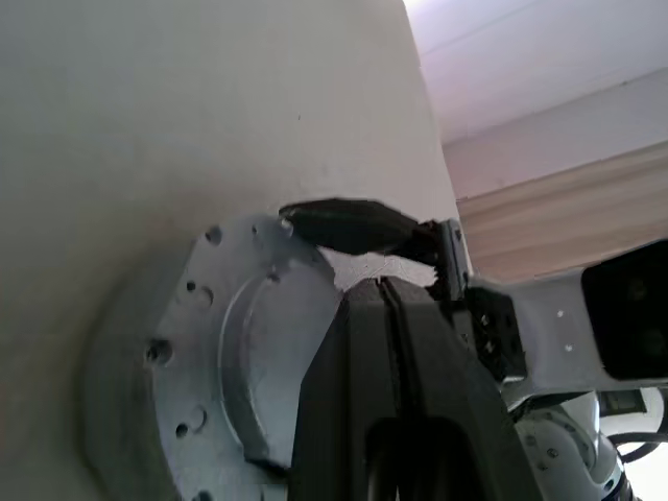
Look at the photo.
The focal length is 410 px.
The scene depth at the point at (74, 321) is 11 cm.
Measured in 3D, the distance from the point at (56, 289) to the point at (45, 396) is 3 cm.
Out of the point at (56, 289) and the point at (439, 358), closest to the camera is the point at (439, 358).
The distance separating the point at (84, 371) and the point at (439, 358) is roughly 9 cm.
The distance from the camera to the point at (84, 371) is 11 cm.
The point at (232, 440) sits 11 cm from the camera.
Seen from the camera, the point at (45, 396) lies at a depth of 10 cm.
